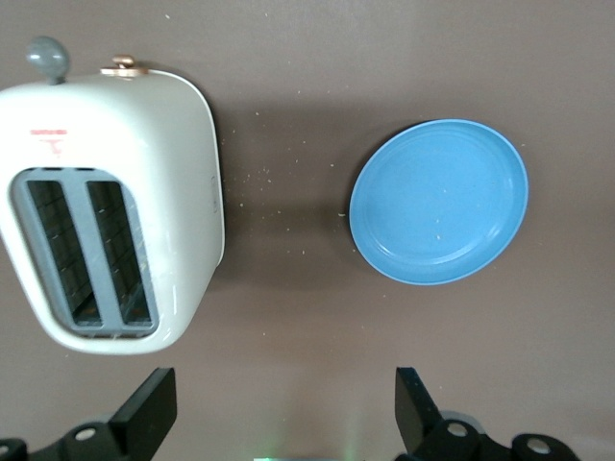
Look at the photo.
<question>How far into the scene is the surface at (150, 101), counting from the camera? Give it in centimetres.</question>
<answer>Looks like 26.6cm.</answer>
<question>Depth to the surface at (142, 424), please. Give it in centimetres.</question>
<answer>Maybe 12.1cm.</answer>
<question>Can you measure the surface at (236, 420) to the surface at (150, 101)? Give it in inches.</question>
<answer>approx 20.4in</answer>
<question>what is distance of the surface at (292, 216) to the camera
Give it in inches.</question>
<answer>17.4in, roughly.</answer>
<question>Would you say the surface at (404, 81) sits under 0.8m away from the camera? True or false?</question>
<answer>True.</answer>
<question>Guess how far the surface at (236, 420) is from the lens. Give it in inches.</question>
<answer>Estimated at 23.6in.</answer>
